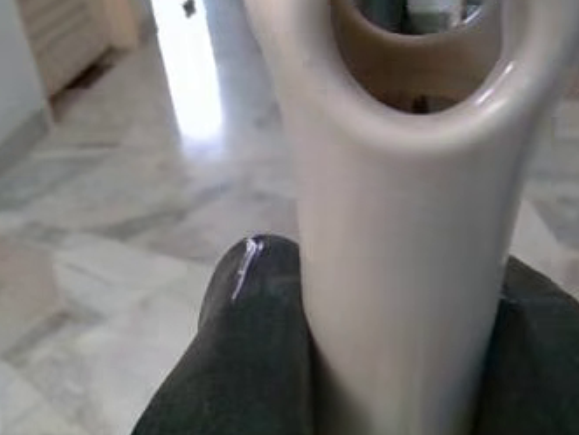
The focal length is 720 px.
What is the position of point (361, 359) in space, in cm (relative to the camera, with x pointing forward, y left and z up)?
(7.1, -0.7, -1.4)

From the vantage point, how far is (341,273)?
0.07 meters

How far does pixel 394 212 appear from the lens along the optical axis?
6.1 centimetres

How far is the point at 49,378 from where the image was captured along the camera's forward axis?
122.8 cm

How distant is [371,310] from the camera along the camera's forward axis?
6.7cm

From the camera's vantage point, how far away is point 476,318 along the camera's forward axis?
7.0 cm

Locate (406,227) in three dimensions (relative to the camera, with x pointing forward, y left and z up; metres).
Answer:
(0.062, -0.010, -0.001)

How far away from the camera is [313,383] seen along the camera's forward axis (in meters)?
0.08

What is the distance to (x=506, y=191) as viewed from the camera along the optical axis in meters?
0.06

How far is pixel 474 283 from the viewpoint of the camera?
0.219 ft

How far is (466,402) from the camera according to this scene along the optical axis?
0.257 feet
